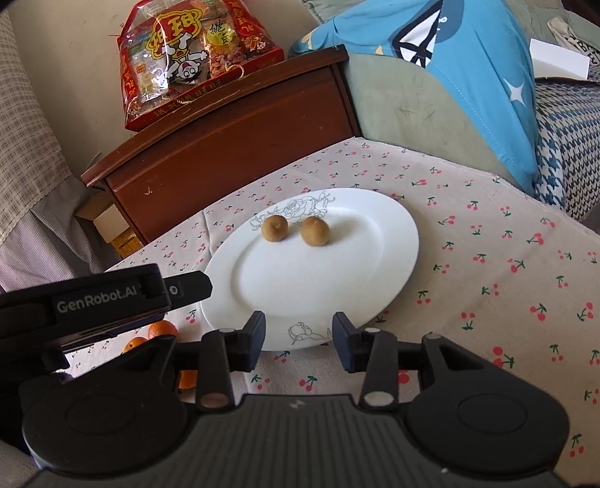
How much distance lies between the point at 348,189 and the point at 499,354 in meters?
0.225

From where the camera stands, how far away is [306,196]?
31.8 cm

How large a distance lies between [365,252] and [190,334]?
171 millimetres

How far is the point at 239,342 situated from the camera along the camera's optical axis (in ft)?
0.323

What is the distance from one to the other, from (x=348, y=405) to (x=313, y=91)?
1.497 ft

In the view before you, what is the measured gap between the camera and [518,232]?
177mm

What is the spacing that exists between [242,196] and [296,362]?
0.965 ft

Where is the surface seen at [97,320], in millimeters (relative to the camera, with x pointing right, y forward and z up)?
(-70, 78, -24)

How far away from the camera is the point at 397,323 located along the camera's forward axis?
0.171 meters

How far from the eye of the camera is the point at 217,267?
274mm

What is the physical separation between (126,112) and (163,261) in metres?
0.426

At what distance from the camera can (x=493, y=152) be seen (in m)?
0.207

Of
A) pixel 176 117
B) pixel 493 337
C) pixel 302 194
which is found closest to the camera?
pixel 493 337

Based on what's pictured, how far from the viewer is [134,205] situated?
0.422m

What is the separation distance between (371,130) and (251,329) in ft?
1.384

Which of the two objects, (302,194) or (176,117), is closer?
(302,194)

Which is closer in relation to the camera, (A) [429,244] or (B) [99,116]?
(A) [429,244]

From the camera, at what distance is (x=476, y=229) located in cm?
20.2

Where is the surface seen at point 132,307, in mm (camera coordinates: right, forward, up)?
(-62, 92, -21)

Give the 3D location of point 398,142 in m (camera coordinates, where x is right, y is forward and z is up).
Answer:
(0.150, 0.370, 0.162)

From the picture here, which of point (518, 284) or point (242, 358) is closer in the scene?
point (242, 358)

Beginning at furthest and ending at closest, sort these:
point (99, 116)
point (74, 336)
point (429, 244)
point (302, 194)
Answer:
point (99, 116) → point (302, 194) → point (429, 244) → point (74, 336)

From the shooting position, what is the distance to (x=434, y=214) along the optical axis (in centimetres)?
23.6
